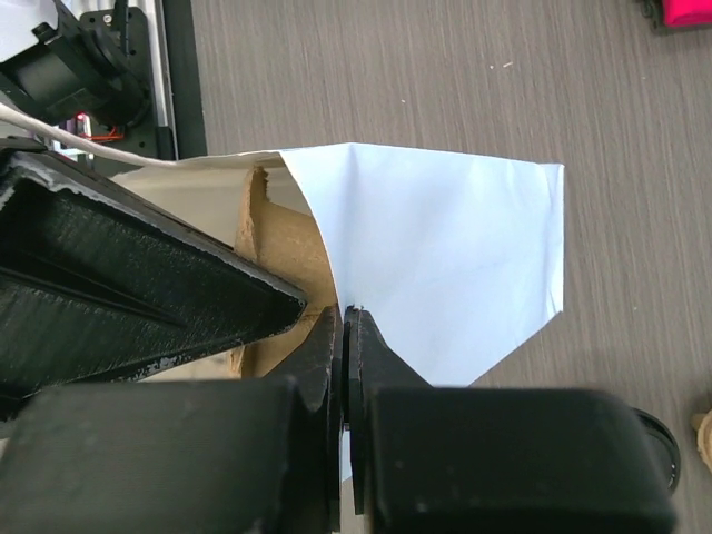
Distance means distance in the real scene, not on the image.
Euclidean distance point <160, 346> to point <658, 181>: 521mm
depth difference (point <405, 227> farther than point <67, 264>): 82mm
deeper of point <237, 510> and point <59, 293>: point <59, 293>
point <160, 346> camera distance: 122mm
point <658, 181> camera distance: 462mm
depth at point <418, 90>: 467mm
